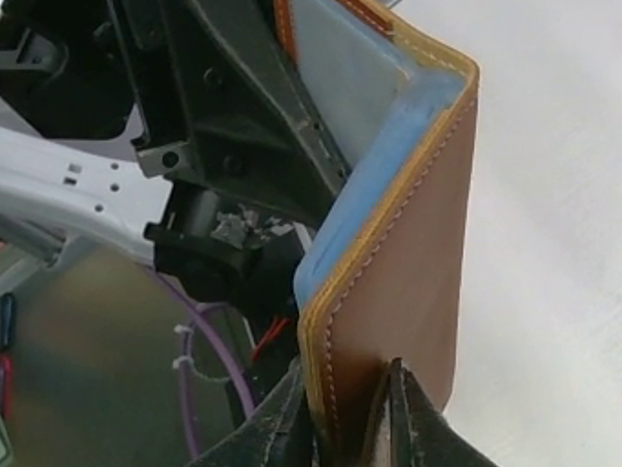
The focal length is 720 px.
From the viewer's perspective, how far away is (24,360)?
0.804 m

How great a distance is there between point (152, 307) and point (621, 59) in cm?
48.3

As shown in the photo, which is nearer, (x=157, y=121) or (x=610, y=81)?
(x=157, y=121)

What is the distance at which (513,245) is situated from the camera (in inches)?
20.75

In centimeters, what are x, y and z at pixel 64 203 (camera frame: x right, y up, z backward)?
(-16.9, 2.0, -51.7)

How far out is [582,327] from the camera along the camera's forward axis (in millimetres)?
465

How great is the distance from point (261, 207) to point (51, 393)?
23.30 inches

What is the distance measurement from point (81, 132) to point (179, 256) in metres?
0.161

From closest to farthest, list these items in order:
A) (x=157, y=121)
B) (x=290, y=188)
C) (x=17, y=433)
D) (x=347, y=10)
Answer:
1. (x=347, y=10)
2. (x=290, y=188)
3. (x=157, y=121)
4. (x=17, y=433)

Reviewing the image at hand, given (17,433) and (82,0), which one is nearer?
(82,0)

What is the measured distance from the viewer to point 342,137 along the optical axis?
8.08 inches

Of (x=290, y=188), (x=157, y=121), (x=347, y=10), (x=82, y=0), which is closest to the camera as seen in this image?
(x=347, y=10)

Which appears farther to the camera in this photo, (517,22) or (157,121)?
(517,22)

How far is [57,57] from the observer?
1.109ft

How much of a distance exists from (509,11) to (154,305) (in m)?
0.437

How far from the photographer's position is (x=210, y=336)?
63.4 centimetres

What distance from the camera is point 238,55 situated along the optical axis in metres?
0.216

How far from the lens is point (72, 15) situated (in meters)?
0.325

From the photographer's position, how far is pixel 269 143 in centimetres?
22.9

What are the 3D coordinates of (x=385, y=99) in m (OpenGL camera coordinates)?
(0.018, 0.032, -0.175)

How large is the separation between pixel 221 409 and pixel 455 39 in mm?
395

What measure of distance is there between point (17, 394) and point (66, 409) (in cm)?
9.3

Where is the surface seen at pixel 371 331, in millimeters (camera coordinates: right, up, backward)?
(11, -17, -126)
